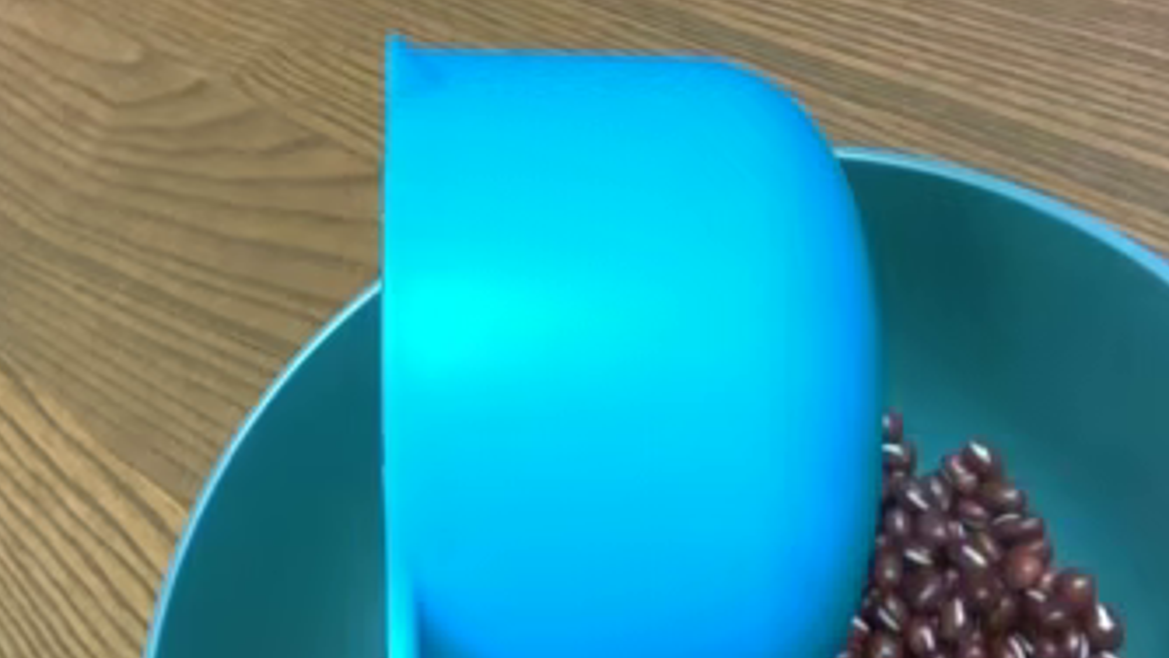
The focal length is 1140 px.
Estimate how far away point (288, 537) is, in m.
0.20
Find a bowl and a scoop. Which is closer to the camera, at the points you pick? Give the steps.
Bowl: pixel (1065, 351), depth ≈ 17.2 cm
Scoop: pixel (631, 306), depth ≈ 9.9 cm
Depths: 9.9 < 17.2
Answer: scoop
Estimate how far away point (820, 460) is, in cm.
10.2
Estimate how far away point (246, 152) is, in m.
0.38
